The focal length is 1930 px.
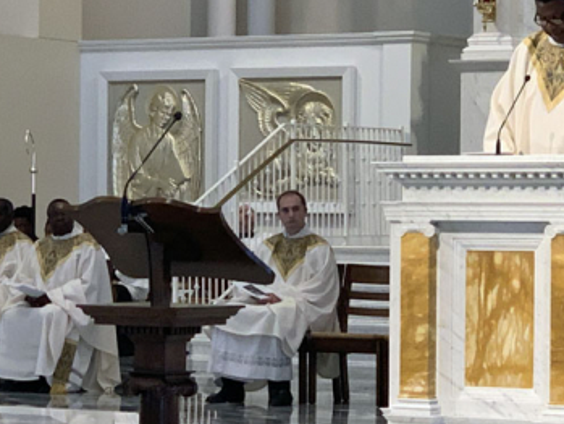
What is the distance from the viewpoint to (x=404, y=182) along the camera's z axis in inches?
257

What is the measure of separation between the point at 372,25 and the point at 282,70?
2595mm

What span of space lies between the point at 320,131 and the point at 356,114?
0.83m

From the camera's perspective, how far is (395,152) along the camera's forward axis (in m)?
16.2

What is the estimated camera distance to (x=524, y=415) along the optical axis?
6.32 m

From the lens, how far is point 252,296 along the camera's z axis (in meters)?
11.4

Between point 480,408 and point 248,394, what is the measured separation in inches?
219

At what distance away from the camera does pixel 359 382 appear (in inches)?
483

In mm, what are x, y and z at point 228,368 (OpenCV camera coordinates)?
(-304, 891, 11042)

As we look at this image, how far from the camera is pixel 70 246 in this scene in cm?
1225

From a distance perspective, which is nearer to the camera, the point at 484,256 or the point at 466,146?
the point at 484,256

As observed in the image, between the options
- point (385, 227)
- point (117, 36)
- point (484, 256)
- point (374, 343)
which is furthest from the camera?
point (117, 36)

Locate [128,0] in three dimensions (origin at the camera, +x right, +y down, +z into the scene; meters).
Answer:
(-1.56, -2.14, 19.61)

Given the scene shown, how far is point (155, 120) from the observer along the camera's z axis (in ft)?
57.6

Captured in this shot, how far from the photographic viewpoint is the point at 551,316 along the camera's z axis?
20.5 ft

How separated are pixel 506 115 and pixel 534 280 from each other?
85 cm

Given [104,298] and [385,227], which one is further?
[385,227]

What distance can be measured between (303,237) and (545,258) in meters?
5.42

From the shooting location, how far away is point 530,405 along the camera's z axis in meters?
6.32

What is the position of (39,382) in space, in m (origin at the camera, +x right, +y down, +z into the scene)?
(-1.49, 1.05, 11.89)

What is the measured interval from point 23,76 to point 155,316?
40.8 feet

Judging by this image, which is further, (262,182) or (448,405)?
(262,182)

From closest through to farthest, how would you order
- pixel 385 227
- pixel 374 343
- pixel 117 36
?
1. pixel 374 343
2. pixel 385 227
3. pixel 117 36
